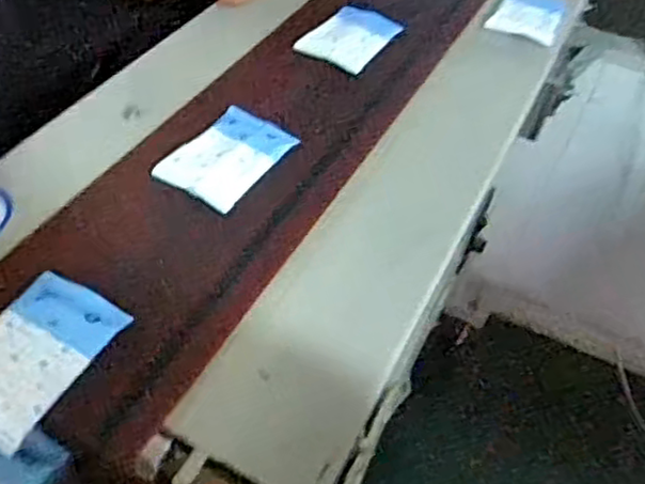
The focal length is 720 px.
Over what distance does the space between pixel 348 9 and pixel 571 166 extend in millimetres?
758

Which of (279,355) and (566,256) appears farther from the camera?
(566,256)

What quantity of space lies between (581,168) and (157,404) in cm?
113.0

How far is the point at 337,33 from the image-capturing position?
87.8 cm

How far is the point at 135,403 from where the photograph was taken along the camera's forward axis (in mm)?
602

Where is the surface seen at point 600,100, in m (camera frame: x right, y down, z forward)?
(0.496, -0.257, 1.325)

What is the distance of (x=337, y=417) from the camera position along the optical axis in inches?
21.34

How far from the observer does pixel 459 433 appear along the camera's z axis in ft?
5.438

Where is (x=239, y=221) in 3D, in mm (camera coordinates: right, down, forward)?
(-77, -20, 655)

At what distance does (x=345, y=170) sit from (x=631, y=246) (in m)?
1.087

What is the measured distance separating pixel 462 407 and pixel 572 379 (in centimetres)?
23.6

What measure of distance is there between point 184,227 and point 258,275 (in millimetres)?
83

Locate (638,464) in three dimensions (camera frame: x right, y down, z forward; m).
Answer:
(0.599, 0.421, 1.473)

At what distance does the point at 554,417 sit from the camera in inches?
61.68

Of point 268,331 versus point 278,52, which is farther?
point 278,52

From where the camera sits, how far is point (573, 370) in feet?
5.171

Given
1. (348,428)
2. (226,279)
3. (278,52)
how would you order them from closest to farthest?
(348,428)
(226,279)
(278,52)

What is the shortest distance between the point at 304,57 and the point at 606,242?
3.349 ft

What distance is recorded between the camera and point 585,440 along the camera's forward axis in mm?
1529

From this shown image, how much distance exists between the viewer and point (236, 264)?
2.081 ft

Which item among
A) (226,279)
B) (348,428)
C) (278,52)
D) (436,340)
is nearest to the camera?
(348,428)

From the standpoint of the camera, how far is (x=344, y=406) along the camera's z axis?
0.548 m
